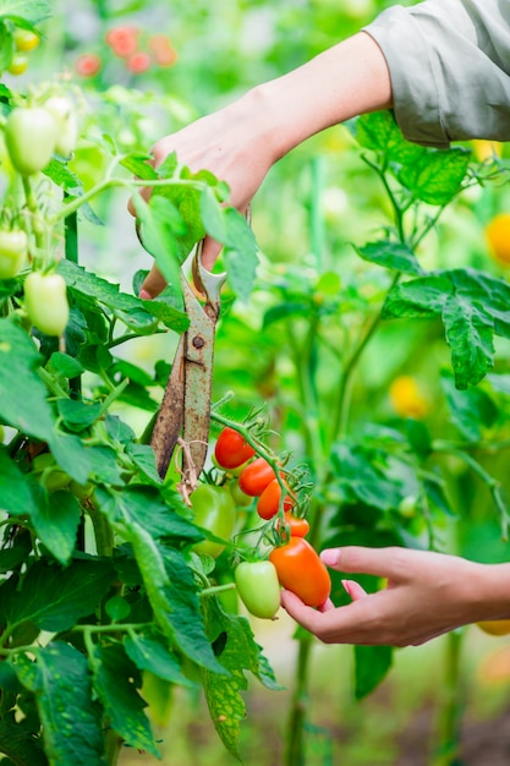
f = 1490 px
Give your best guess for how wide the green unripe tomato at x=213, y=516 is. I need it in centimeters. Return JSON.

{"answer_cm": 2.9}

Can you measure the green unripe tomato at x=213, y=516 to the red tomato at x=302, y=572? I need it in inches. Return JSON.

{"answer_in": 2.8}

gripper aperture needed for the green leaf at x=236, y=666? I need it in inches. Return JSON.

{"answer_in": 1.8}

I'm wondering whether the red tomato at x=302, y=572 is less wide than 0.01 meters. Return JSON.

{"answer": false}

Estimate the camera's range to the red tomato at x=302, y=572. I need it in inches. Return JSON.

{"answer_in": 37.9}

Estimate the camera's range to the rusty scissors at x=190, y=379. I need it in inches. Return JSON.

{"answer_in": 37.5}

